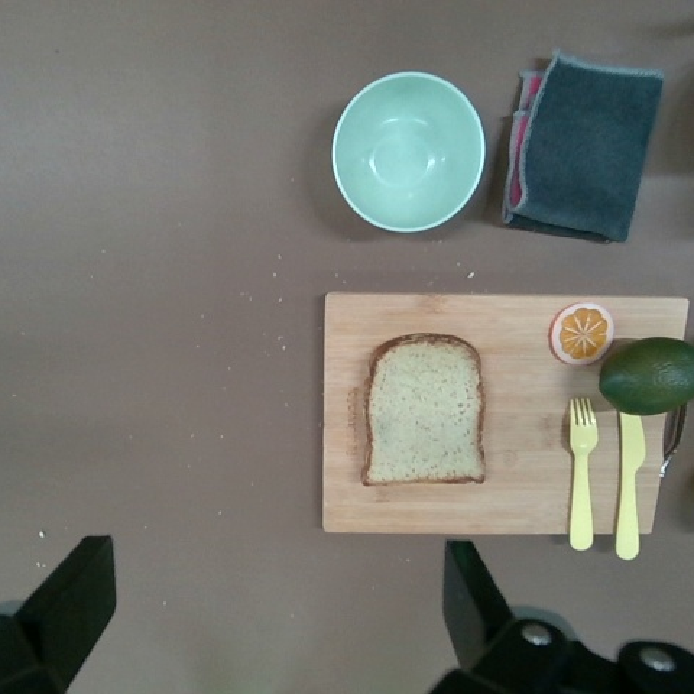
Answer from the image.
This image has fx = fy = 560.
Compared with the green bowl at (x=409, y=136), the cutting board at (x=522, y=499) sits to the right in the photo.
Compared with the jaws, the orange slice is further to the right in the image.
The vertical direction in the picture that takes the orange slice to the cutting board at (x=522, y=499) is down.
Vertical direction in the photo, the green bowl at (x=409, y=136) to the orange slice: down.
